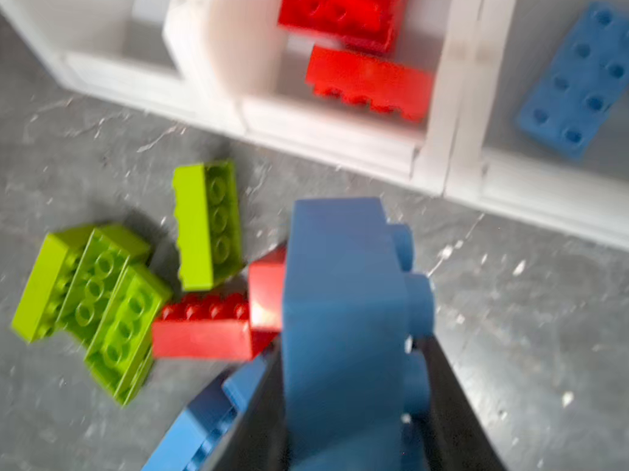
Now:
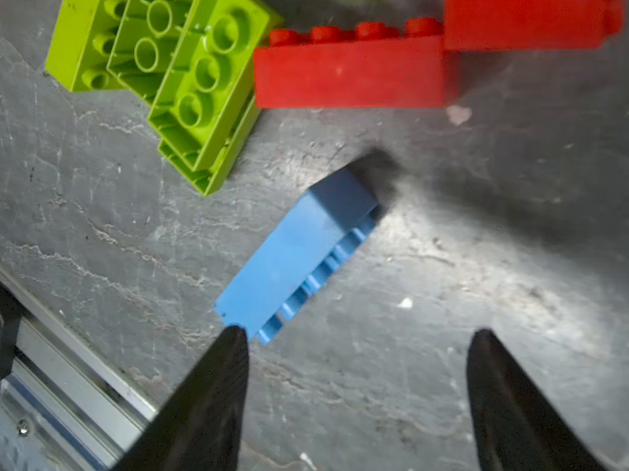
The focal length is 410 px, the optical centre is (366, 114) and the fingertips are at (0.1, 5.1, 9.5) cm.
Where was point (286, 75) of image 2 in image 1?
[170, 338]
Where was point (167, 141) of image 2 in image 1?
[98, 375]
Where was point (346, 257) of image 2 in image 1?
[210, 448]
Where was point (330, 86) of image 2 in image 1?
[195, 346]
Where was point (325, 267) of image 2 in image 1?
[199, 454]
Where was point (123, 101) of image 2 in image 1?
[66, 331]
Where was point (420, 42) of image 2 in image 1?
[239, 325]
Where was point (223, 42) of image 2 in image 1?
[135, 308]
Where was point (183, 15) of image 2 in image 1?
[110, 288]
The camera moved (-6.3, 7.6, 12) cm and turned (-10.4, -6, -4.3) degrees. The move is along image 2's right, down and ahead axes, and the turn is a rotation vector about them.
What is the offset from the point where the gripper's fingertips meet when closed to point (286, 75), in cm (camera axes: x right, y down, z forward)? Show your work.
Same point in image 1: (170, 338)
Lens distortion: small, but non-square pixels can throw off triangulation
Depth by eye ≈ 13.1 cm
Right of the camera = (x - centre x) × depth / focal length = (286 - 366) × 13.1 / 410 = -2.6 cm
Down from the camera = (y - centre y) × depth / focal length = (75 - 114) × 13.1 / 410 = -1.2 cm
Offset = (right, down, depth) - fingertips = (-2.6, -1.2, 13.1) - (0.1, 5.1, 9.5) = (-2.7, -6.3, 3.6) cm
If I closed now, would that point be between the fingertips? no
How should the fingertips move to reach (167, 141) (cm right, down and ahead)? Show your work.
Same point in image 1: (98, 375)
Lens distortion: small, but non-square pixels can throw off triangulation
Depth by eye ≈ 15.9 cm
Right of the camera = (x - centre x) × depth / focal length = (167 - 366) × 15.9 / 410 = -7.7 cm
Down from the camera = (y - centre y) × depth / focal length = (141 - 114) × 15.9 / 410 = 1.0 cm
Offset = (right, down, depth) - fingertips = (-7.7, 1.0, 15.9) - (0.1, 5.1, 9.5) = (-7.8, -4.1, 6.4) cm
If I closed now, would that point be between the fingertips? no
